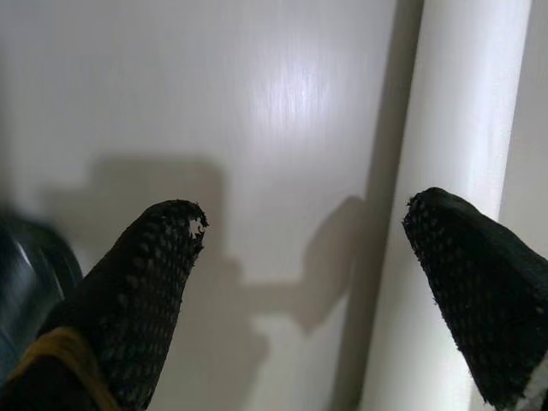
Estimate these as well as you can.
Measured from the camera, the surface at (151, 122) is 0.133 m away.
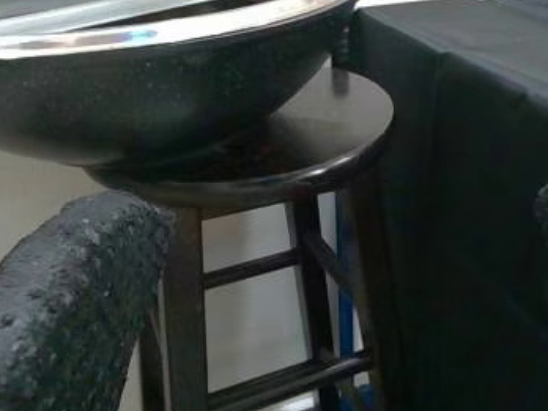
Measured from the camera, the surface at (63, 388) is 0.070 m away.
